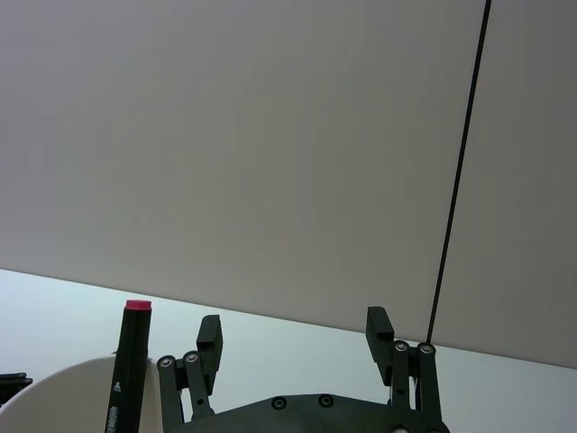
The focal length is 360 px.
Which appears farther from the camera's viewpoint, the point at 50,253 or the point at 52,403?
the point at 50,253

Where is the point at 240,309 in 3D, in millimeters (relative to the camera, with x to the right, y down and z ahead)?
(-59, 121, 464)

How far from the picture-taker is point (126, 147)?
16.75 inches

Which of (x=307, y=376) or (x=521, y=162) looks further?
(x=307, y=376)

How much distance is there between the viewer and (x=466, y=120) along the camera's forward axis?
31.3 cm

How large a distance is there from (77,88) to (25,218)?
0.227 meters

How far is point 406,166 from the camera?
1.120ft

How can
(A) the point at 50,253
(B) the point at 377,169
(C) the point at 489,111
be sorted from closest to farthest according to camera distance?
1. (C) the point at 489,111
2. (B) the point at 377,169
3. (A) the point at 50,253

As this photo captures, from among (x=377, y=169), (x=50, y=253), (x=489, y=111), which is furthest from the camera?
(x=50, y=253)

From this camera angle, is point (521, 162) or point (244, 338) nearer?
point (521, 162)

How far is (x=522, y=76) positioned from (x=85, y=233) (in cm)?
53.5

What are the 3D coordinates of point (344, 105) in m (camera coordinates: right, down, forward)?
(0.056, -0.106, 0.338)

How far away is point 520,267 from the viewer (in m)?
0.344

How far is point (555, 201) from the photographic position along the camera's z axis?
314 mm

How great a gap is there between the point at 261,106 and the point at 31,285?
412 millimetres

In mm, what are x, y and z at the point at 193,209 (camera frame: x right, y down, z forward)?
(-112, -9, 430)

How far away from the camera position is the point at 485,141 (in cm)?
31.4

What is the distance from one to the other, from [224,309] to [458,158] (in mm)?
324

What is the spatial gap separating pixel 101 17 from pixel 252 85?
0.603ft

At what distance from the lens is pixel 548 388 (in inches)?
13.57

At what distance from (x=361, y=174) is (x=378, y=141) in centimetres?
3.7

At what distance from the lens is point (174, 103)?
38.7cm

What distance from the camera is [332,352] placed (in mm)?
390
